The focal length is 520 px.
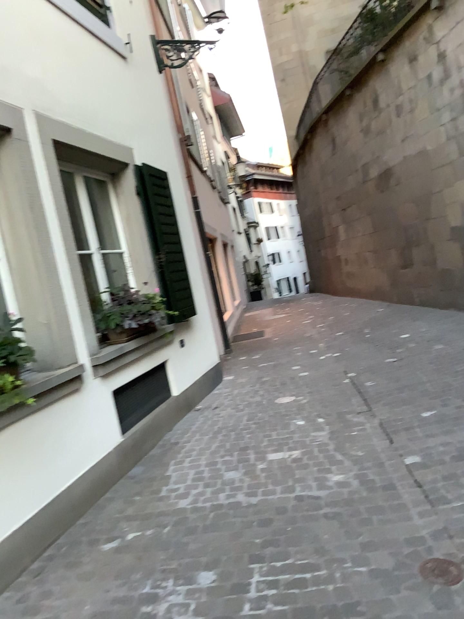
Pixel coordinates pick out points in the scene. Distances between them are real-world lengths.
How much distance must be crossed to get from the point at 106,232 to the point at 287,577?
10.5 feet

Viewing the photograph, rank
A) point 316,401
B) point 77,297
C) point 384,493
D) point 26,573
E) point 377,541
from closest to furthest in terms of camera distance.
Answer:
point 377,541 < point 26,573 < point 384,493 < point 77,297 < point 316,401

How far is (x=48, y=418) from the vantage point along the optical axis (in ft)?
10.0

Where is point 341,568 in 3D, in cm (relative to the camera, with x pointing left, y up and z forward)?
(-48, -115, 223)

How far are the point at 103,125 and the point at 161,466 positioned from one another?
291cm

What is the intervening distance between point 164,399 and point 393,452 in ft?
7.24

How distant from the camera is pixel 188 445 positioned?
160 inches

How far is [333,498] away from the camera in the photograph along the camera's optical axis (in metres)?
2.86

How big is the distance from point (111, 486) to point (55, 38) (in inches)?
131

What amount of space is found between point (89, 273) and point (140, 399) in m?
1.13

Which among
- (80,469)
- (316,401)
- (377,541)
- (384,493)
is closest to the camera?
(377,541)

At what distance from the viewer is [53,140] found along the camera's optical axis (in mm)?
3688

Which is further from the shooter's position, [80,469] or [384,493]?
[80,469]

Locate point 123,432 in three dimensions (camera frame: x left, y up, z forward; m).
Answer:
(0.82, -0.99, 3.93)

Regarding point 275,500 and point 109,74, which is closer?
point 275,500

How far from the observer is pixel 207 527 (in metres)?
2.75

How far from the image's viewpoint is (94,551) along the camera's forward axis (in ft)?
8.78

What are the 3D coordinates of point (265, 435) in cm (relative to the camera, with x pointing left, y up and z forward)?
(-27, -104, 403)

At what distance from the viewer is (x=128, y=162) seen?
16.0 ft

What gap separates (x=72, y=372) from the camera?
3.34 metres

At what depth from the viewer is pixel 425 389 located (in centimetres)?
439

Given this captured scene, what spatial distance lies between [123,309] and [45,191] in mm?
1159
